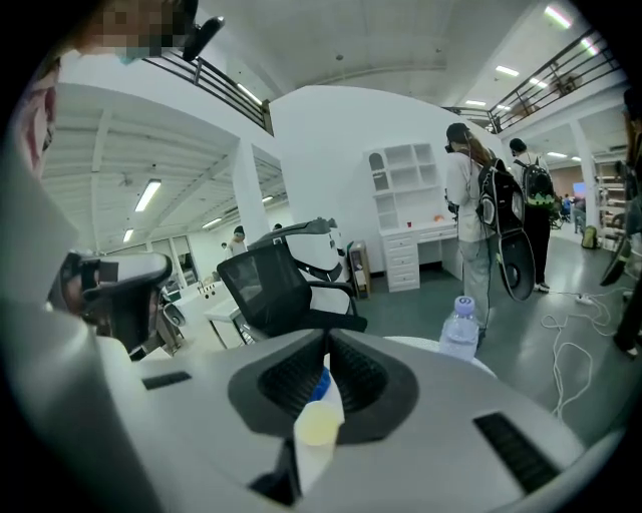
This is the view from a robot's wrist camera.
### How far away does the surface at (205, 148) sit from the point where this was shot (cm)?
Around 154.7 cm.

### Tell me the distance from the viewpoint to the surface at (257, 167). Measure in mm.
Around 2657 mm.

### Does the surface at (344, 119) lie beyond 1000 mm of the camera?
Yes.

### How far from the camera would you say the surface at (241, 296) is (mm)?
Around 694 mm.

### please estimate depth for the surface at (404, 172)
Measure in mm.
Around 1764 mm.

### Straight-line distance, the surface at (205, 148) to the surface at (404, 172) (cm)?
Around 284.9 cm.

